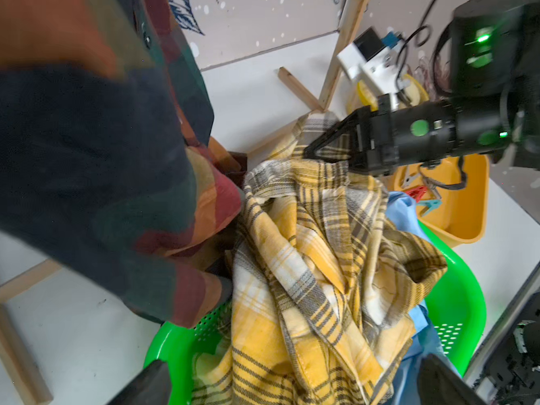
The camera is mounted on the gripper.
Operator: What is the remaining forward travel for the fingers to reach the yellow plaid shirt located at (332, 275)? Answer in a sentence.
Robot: Depth-wise, along the approach, the yellow plaid shirt located at (332, 275) lies in front of the fingers by 15 cm.
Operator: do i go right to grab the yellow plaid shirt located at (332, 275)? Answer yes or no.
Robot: yes
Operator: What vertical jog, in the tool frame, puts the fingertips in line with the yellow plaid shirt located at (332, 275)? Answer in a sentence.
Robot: In the gripper's own frame, the vertical correction needed to align with the yellow plaid shirt located at (332, 275) is 8 cm down.
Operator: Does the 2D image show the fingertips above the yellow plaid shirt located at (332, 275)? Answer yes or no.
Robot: No.
